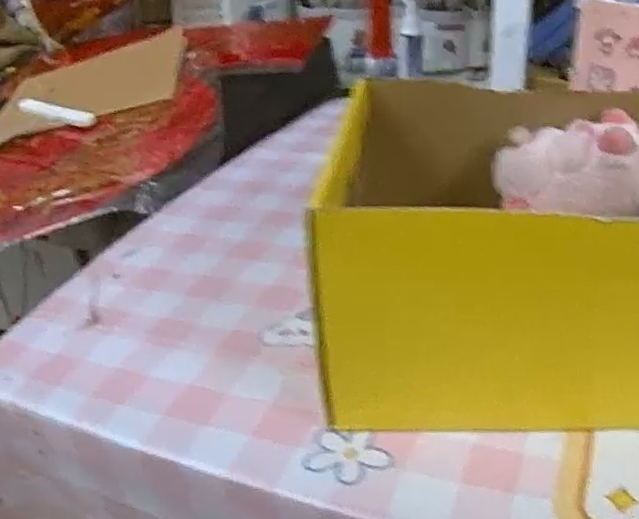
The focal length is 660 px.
Prompt: How far away from the viewer does the pink plush pig at <580, 166> sit?
Response: 37.5 cm

Prompt: How far away from the viewer does the spot at pixel <208, 401> sit?
Response: 34.0 cm

Prompt: What distance is the open yellow cardboard box at <567, 319> from the camera at?
Response: 26.2 cm

Prompt: From the camera's point of view, is the spot at pixel <248, 406> more than 20 cm away? Yes or no?
Response: yes

Prompt: Under 15 cm from the camera, the spot at pixel <284, 480>? Yes or no?
Response: no

Prompt: What's the camera's distance to the spot at pixel <413, 391>?
Response: 29.3 cm

Prompt: How far from the camera would you say the spot at pixel <231, 433> is?
Response: 31.7 cm

Prompt: Measure how far the spot at pixel <208, 401> and the pink plush pig at <580, 166> are from each other.
Response: 25.2 cm

